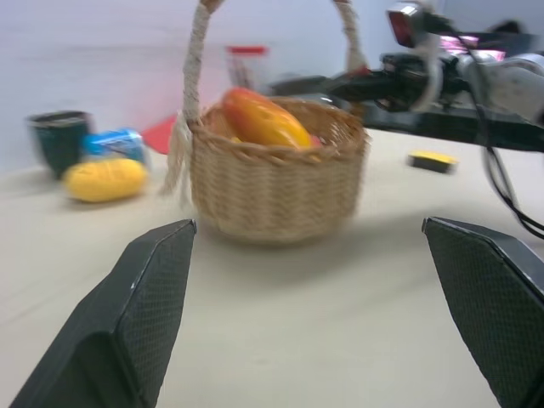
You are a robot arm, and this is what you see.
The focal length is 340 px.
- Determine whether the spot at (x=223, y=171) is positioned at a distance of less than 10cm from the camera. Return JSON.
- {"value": false}
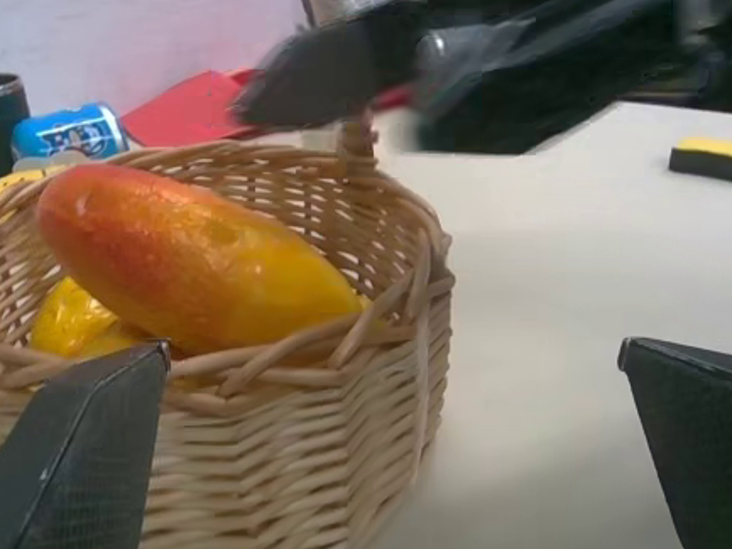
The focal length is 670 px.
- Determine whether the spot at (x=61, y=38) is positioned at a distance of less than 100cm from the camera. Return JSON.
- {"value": true}
